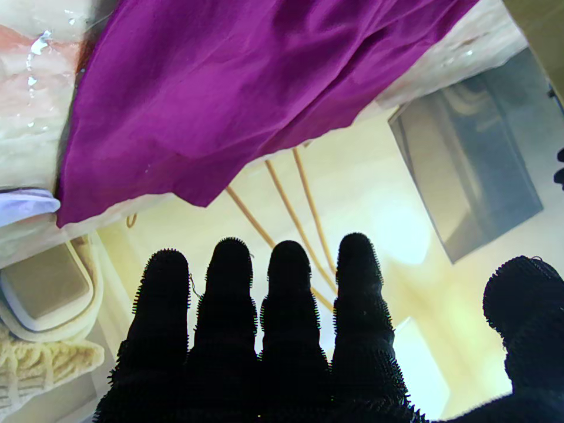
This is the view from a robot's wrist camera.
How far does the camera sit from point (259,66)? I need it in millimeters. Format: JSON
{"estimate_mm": 254}
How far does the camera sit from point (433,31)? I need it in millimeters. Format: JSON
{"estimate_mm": 361}
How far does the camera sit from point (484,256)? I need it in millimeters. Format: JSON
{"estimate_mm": 765}
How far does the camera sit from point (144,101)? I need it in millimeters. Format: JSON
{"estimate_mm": 201}
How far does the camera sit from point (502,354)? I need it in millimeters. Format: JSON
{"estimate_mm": 727}
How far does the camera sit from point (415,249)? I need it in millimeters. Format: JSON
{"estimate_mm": 714}
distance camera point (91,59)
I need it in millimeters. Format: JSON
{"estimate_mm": 170}
